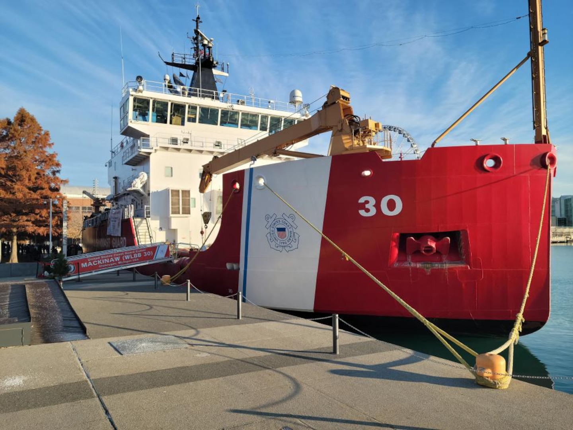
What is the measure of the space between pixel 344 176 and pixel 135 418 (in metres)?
6.44

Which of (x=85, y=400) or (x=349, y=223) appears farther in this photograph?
(x=349, y=223)

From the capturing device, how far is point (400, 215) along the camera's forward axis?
869cm

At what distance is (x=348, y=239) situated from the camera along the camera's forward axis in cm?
905

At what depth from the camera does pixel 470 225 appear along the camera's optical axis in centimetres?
838

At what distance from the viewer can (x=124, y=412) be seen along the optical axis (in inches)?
155

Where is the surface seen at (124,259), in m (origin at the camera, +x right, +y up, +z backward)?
(-5.70, -1.57, -15.50)

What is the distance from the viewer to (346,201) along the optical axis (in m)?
9.12

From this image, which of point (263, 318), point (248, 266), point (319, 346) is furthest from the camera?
point (248, 266)

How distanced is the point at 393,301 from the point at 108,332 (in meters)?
5.32

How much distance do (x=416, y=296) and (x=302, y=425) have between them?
18.0 ft

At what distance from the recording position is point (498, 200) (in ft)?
27.2

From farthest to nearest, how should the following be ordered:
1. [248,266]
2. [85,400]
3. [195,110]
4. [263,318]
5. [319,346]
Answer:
[195,110] → [248,266] → [263,318] → [319,346] → [85,400]

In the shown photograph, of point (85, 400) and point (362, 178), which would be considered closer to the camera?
point (85, 400)

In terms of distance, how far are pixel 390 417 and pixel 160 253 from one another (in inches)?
493

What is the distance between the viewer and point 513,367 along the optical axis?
8.31 m

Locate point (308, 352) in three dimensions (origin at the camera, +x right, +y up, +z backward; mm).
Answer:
(307, -1869, -6012)

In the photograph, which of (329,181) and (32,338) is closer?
(32,338)

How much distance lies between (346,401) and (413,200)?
5.23 m

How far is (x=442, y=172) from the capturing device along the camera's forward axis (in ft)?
27.8

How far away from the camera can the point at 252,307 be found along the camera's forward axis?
30.7ft

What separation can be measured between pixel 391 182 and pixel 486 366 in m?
4.72

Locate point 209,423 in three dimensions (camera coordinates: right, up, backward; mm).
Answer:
(-648, -1763, -3732)
